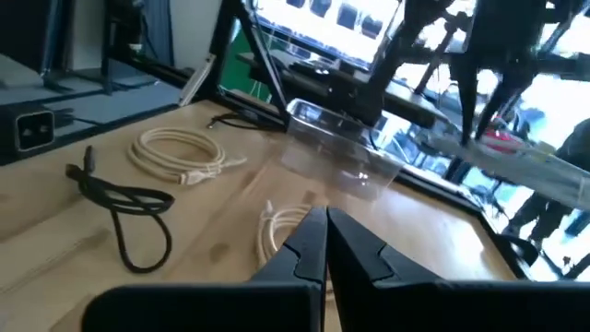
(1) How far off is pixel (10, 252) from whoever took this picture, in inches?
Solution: About 9.7 in from the camera.
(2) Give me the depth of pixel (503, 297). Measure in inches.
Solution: Depth: 1.4 in.
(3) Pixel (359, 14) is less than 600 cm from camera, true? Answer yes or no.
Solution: yes
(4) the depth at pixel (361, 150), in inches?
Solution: It's roughly 21.2 in from the lens.
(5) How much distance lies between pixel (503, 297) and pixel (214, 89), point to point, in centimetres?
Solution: 77.4 cm
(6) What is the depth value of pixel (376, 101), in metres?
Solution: I'd estimate 0.651 m.
